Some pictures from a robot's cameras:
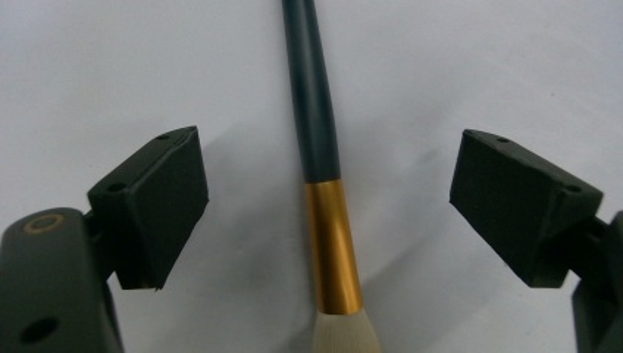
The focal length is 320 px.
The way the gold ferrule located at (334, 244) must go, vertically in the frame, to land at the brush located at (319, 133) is up.
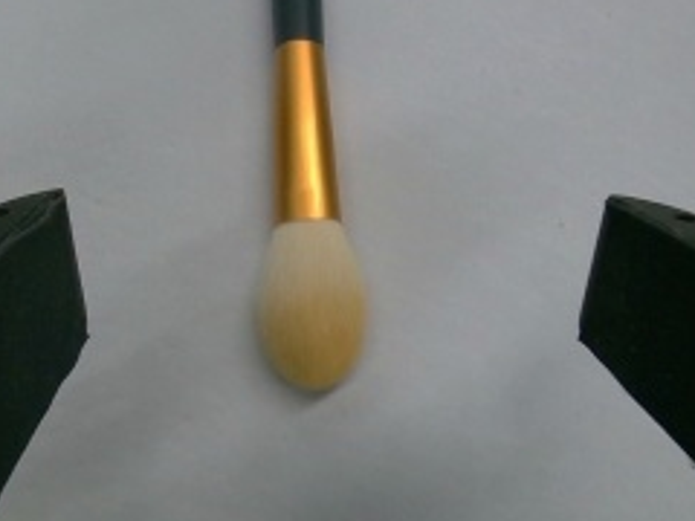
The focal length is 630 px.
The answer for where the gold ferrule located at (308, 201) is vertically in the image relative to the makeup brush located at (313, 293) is up.
